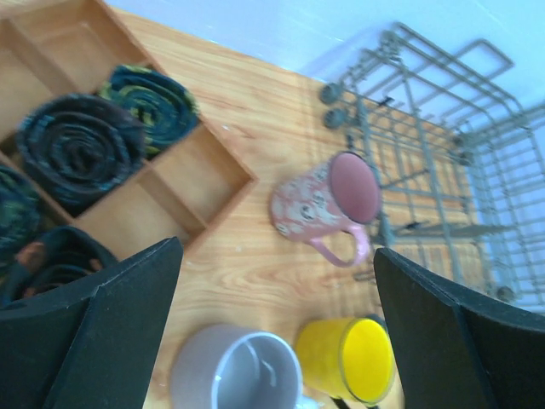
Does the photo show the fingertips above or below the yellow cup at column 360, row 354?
above
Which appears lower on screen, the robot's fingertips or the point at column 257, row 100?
the robot's fingertips
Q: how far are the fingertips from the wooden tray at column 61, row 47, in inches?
approx 13.4in
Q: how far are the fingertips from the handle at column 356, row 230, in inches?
approx 9.4in
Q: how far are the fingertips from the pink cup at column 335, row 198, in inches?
approx 8.4in
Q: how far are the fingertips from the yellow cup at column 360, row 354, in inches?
approx 12.4in
